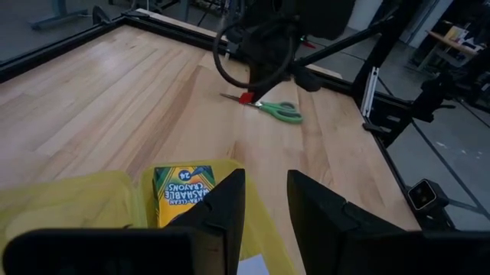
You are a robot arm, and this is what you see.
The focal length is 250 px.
the yellow-green crayon box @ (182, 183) axial distance ahead of gripper = 16.3 cm.
gripper-frame vertical shift to the yellow-green crayon box = 9.4 cm down.
required lateral move for the yellow-green crayon box = Left.
